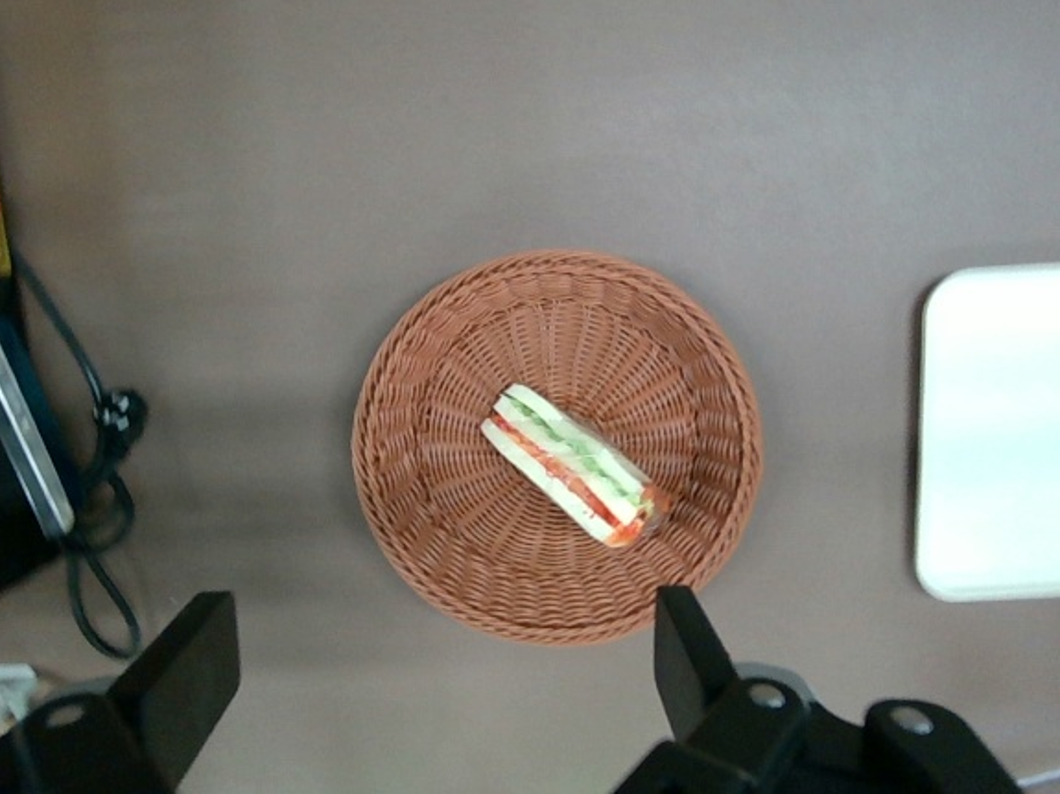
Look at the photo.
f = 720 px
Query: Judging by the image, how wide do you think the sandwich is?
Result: 2.1 inches.
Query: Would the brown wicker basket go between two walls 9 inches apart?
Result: No.
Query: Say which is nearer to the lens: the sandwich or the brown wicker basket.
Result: The sandwich.
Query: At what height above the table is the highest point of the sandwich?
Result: 5.3 inches.
